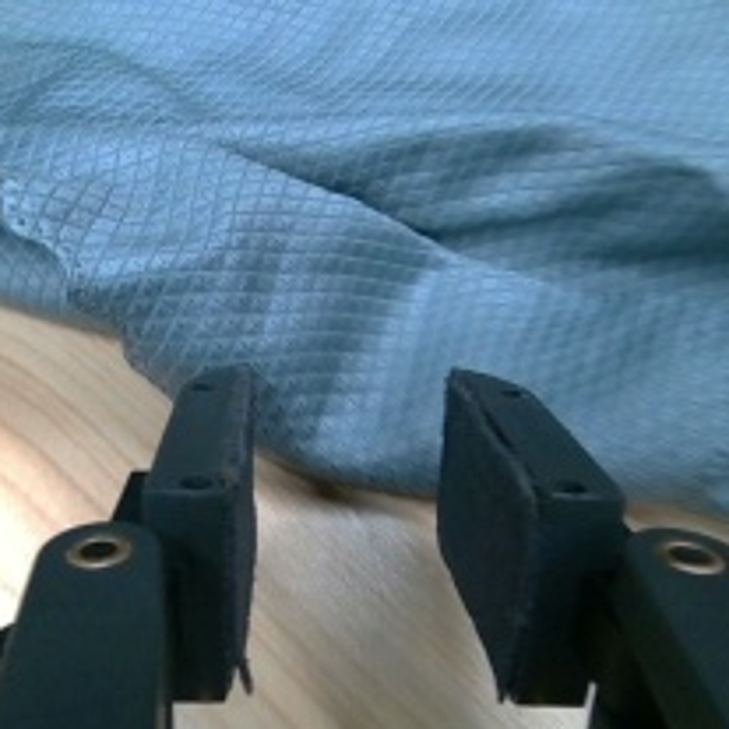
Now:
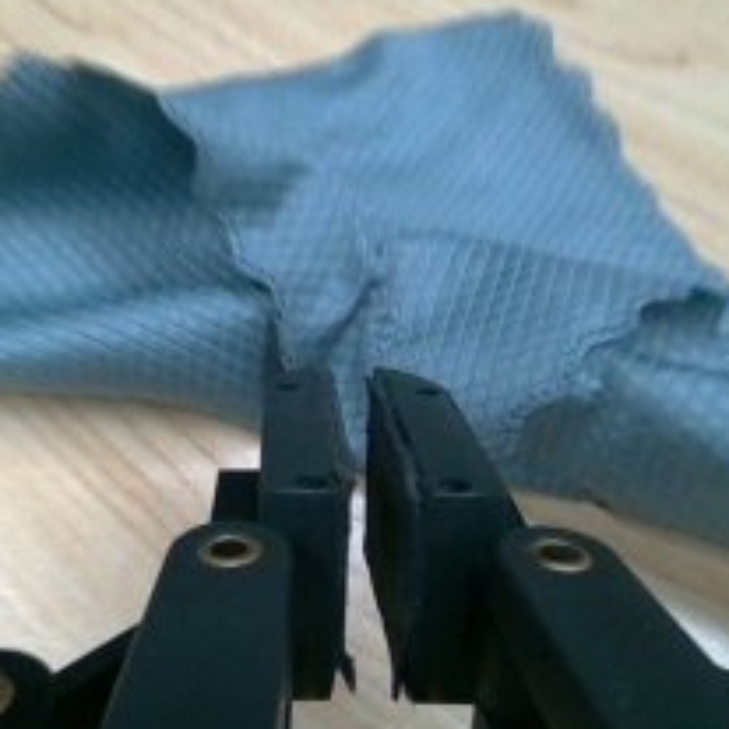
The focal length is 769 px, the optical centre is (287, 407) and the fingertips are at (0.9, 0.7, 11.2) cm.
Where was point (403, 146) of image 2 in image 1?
out of view
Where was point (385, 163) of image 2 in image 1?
[471, 2]
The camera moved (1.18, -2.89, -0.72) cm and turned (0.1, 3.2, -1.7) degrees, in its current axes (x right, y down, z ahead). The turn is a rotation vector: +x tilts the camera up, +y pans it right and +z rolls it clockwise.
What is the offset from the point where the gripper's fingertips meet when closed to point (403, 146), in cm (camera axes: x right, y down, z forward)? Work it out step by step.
Match in image 1: out of view, so can't triangulate
Estimated depth: about 16.6 cm
Right of the camera = (x - centre x) * depth / focal length = (403 - 287) * 16.6 / 769 = 2.5 cm
Down from the camera = (y - centre y) * depth / focal length = (146 - 407) * 16.6 / 769 = -5.6 cm
Offset = (right, down, depth) - fingertips = (2.5, -5.6, 16.6) - (0.9, 0.7, 11.2) = (1.6, -6.3, 5.4) cm
Would the fingertips close on that exact spot? no
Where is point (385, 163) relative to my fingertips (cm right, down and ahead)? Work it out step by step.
Match in image 1: (471, 2)
Lens distortion: small
Corrected for the turn = (471, 2) rotated by (-0.1, -3.2, 1.7) degrees = (438, 14)
Shift in y = 14 - 163 = -149 px
Pixels from centre = 14 - 407 = -393 px
Depth = (focal length * move down - pixels from centre * move ahead) / shift = (769 * (-2.89) - (-393) * (-0.72)) / (-149) = (-2222.41 - 282.96) / (-149) = -2505.37 / (-149) = 16.8 cm
Right of the camera = (x - centre x) * depth / focal length = (385 - 287) * 16.8 / 769 = 2.1 cm
Down from the camera = (y - centre y) * depth / focal length = (163 - 407) * 16.8 / 769 = -5.3 cm
Offset = (right, down, depth) - fingertips = (2.1, -5.3, 16.8) - (0.9, 0.7, 11.2) = (1.2, -6.0, 5.6) cm
Would the fingertips close on that exact spot? no
